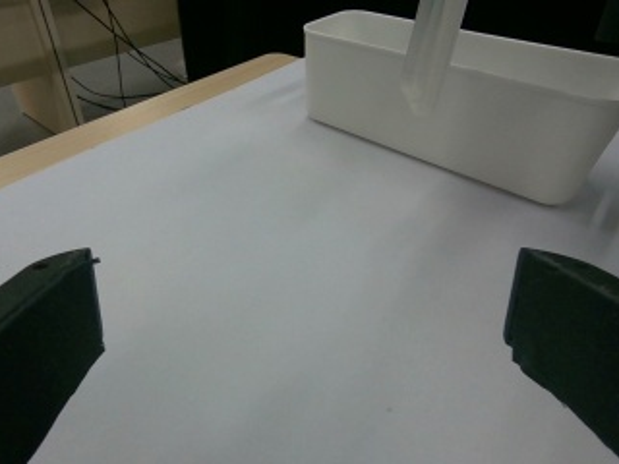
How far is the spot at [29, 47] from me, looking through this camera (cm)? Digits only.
136.3
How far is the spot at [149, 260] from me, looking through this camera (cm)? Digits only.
29.1
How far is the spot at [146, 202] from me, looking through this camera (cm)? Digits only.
34.1
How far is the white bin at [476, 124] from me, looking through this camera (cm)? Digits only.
35.4
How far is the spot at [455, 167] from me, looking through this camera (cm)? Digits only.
38.5
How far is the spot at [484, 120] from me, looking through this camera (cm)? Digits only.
34.8
